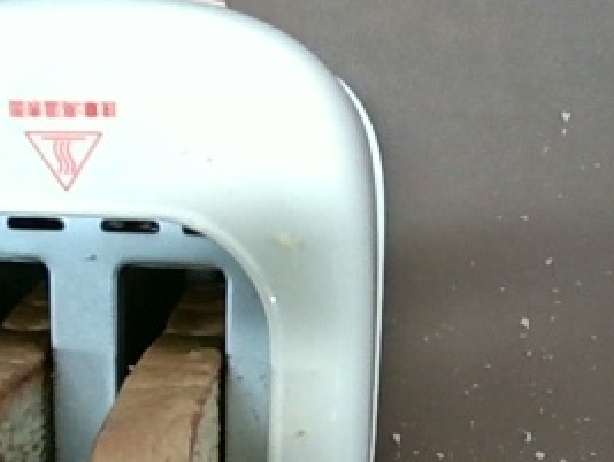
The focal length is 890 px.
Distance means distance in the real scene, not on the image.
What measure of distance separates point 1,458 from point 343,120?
0.105 m

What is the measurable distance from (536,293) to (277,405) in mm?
185

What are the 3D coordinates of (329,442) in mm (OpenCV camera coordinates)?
(5, 49, 203)

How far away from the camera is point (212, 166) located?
0.198 meters

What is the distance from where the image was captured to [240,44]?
20.1cm

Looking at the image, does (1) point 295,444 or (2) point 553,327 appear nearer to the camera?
(1) point 295,444

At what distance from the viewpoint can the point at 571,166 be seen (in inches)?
13.81

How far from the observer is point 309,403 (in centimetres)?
20.1

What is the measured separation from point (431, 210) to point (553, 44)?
0.079 metres

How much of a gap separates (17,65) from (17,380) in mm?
69

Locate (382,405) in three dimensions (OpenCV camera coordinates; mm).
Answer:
(31, 72, 364)

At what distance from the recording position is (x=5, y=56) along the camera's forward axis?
20.0 cm

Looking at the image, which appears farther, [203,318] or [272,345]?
[203,318]

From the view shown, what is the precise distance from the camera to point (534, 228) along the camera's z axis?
35.4 cm

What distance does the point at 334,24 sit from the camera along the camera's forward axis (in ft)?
1.158

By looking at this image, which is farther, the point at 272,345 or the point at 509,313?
the point at 509,313

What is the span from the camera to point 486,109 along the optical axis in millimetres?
352

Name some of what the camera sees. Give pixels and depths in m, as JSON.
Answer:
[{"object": "toaster", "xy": [132, 143], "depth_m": 0.198}]
